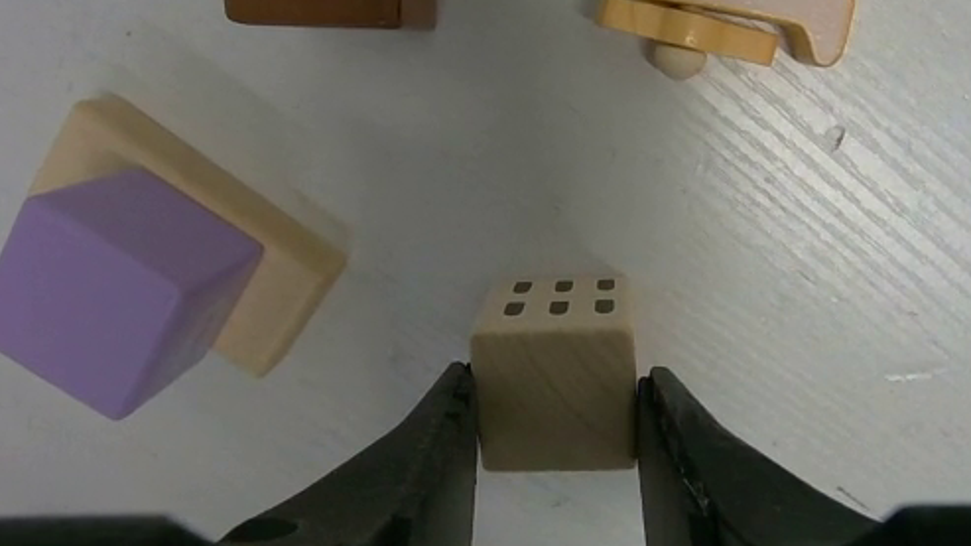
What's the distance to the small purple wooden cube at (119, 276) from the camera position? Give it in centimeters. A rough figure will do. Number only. 12
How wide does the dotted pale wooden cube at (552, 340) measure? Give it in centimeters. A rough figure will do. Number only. 3
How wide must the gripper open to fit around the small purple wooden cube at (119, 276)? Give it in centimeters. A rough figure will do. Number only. 4
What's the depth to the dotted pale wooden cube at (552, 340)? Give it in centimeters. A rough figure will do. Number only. 14
